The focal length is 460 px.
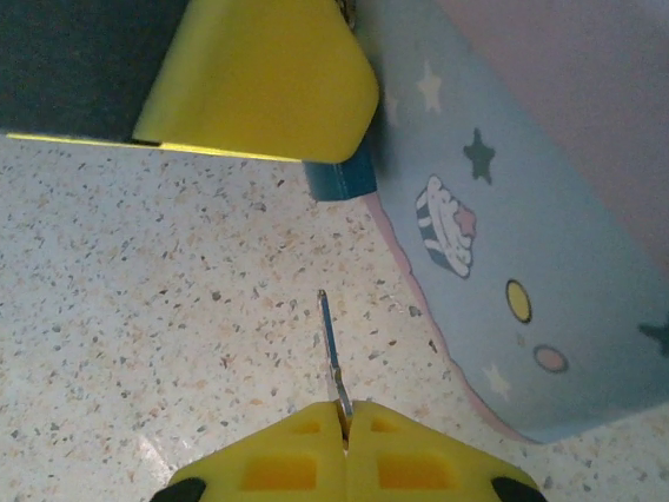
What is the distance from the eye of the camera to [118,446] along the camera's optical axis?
0.155 meters

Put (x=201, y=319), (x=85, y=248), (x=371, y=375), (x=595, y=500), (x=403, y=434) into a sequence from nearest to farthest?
(x=403, y=434), (x=595, y=500), (x=371, y=375), (x=201, y=319), (x=85, y=248)

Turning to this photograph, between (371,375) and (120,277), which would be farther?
(120,277)

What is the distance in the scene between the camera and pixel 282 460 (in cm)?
7.2

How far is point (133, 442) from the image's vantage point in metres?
0.154

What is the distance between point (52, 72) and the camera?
0.165 feet

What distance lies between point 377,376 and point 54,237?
0.511 ft

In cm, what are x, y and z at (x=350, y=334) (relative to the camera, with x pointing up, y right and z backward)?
(-2.6, 0.5, -14.6)

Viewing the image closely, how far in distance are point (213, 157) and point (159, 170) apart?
0.085ft

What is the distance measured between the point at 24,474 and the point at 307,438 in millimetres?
144

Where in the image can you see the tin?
(527,276)

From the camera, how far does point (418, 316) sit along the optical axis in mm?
141

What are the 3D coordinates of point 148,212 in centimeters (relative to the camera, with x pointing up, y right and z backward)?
(1.6, -7.6, -19.0)

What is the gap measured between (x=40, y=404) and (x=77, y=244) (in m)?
0.065

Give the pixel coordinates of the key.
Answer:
(332, 347)

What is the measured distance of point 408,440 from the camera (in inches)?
2.91

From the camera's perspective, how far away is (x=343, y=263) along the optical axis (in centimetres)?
15.6

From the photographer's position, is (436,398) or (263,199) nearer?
(436,398)

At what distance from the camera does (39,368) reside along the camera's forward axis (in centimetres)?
17.7

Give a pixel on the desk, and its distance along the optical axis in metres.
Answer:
(104, 324), 0.176 metres
